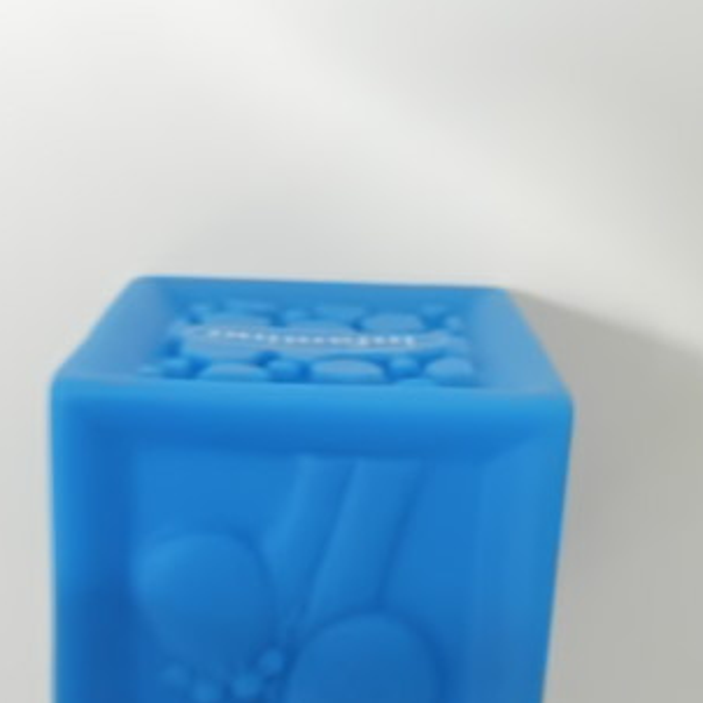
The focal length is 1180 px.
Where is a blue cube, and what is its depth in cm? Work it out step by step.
Pixel: (310, 476)
Opposite edges: (56, 557), (554, 573)
Apparent size = √((554 − 56)² + (573 − 557)²) = 498 px
True size ≈ 5.3 cm
Distance = focal length × true size / apparent size = 1180 × 5.3 / 498 = 12.6 cm
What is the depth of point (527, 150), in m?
0.162
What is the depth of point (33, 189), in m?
0.163
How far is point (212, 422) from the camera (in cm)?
12.2
